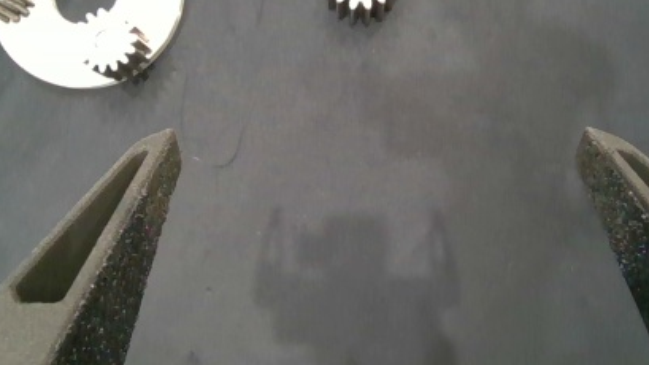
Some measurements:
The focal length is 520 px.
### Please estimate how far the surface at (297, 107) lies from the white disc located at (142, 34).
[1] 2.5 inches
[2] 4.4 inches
2

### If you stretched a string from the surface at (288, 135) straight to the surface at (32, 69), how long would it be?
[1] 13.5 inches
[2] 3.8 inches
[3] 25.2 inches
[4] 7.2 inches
4

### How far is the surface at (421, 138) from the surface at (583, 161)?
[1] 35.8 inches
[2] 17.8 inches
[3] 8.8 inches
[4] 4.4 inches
3

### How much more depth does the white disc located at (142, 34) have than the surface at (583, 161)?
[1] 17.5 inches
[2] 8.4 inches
2

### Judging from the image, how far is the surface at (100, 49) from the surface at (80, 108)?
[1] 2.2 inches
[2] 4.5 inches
1

